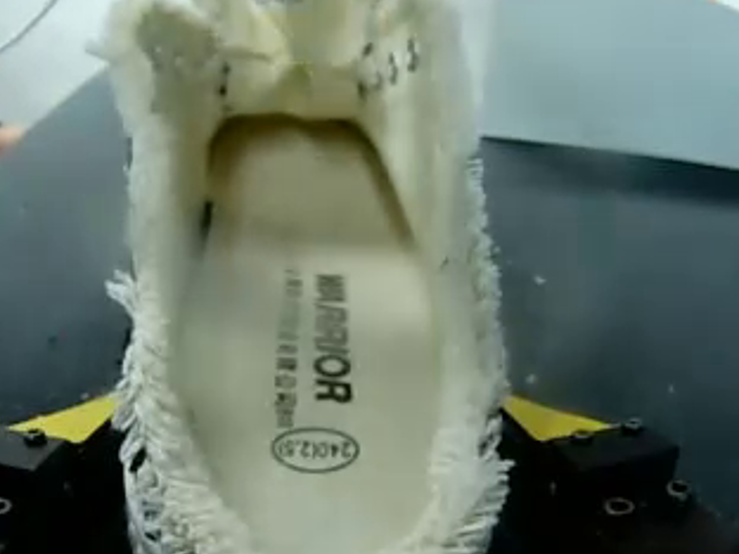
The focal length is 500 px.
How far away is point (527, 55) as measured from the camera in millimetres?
318

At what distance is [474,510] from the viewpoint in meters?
0.078

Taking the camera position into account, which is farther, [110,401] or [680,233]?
[680,233]

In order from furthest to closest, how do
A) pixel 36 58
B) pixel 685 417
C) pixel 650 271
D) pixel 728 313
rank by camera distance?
1. pixel 36 58
2. pixel 650 271
3. pixel 728 313
4. pixel 685 417

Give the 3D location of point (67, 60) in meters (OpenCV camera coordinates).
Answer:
(-0.955, -0.680, 1.280)

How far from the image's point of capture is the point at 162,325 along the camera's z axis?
0.274 feet

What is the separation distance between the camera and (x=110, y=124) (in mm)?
330

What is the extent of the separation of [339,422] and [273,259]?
0.198 ft

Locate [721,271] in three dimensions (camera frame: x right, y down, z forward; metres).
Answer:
(0.186, 0.002, 0.217)

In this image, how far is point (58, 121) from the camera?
0.334m

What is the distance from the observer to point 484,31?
0.319 meters

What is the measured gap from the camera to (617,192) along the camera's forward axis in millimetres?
286

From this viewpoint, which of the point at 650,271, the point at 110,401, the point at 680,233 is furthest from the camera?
the point at 680,233

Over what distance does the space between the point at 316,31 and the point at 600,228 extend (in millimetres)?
172

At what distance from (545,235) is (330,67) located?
0.421 feet

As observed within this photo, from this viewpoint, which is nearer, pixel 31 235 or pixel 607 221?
pixel 31 235

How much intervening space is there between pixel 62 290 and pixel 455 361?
0.493 ft

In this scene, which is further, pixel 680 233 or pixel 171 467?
pixel 680 233

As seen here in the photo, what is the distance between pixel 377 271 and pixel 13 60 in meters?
1.732

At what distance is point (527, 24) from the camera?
12.00 inches

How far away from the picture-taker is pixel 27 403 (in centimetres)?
11.8

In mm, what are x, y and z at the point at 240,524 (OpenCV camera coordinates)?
(-20, 41, 74)

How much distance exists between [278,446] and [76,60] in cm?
165.5
